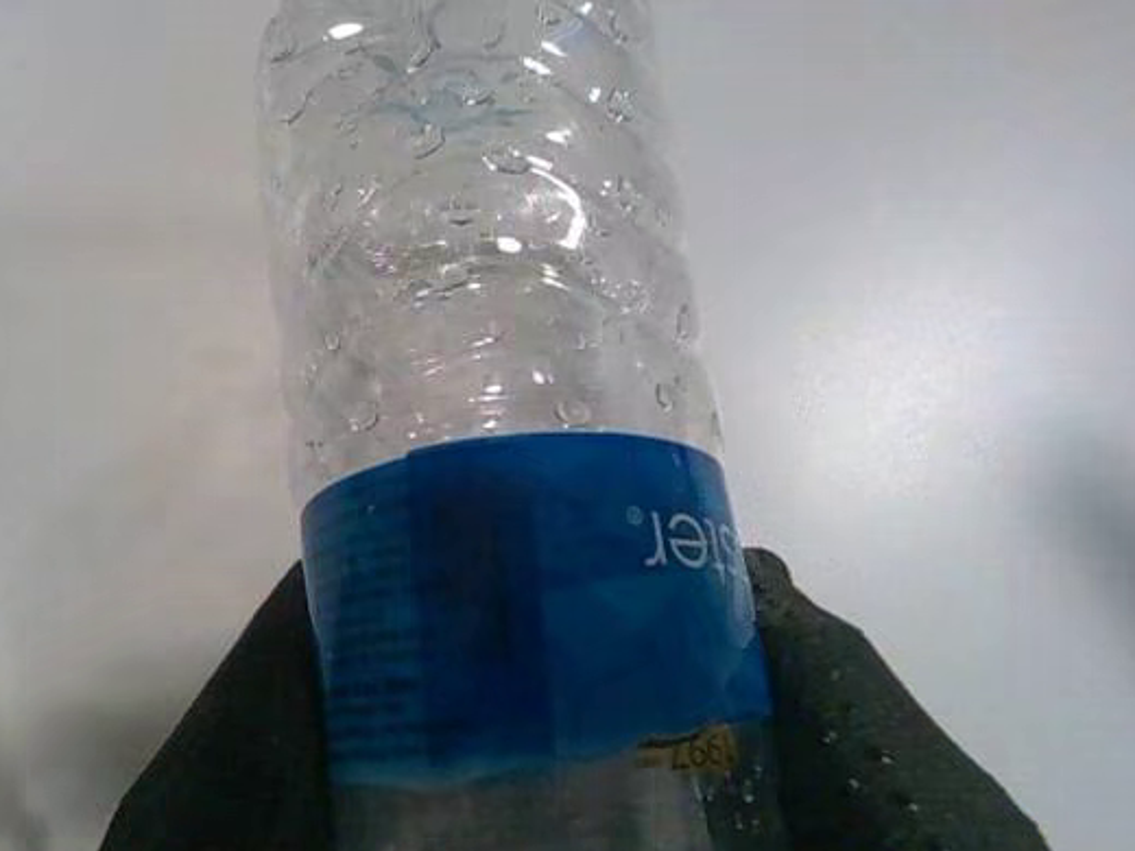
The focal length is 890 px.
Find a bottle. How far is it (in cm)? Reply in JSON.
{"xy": [498, 546], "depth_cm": 6.8}
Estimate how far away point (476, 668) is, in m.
0.067
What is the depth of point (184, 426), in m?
0.182
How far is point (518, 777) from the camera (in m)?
0.067
